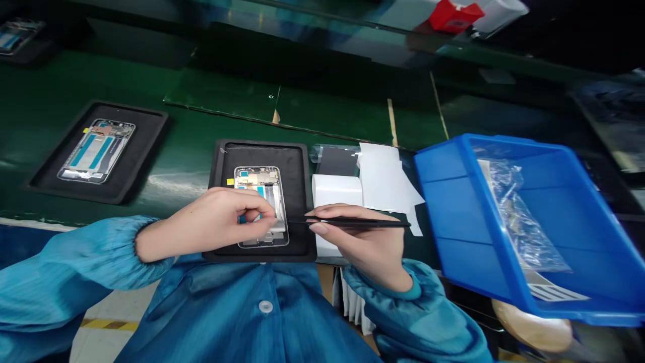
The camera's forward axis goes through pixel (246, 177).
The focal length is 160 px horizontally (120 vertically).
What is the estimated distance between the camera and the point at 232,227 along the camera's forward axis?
0.490ft

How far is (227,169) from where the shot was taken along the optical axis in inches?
10.63

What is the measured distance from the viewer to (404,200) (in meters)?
0.342

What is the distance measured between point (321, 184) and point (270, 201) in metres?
0.131

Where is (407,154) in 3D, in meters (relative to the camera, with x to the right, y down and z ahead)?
(0.380, -0.072, 0.378)

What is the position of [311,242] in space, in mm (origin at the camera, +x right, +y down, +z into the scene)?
(93, 125, 233)

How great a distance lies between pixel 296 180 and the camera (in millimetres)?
270

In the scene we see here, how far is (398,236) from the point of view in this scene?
0.165m

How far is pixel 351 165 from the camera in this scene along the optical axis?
1.097 ft

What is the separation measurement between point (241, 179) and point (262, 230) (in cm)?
12.0

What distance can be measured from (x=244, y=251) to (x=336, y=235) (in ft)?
0.421

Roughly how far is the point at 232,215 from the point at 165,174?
8.61 inches

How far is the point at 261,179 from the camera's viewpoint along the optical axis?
0.861ft

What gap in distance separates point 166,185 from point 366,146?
44.6 cm

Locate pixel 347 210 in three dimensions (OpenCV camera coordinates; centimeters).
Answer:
(10.6, 4.6, 17.0)

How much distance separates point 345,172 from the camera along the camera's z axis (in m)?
0.335

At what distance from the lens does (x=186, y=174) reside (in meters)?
0.312

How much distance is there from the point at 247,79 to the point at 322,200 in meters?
0.426
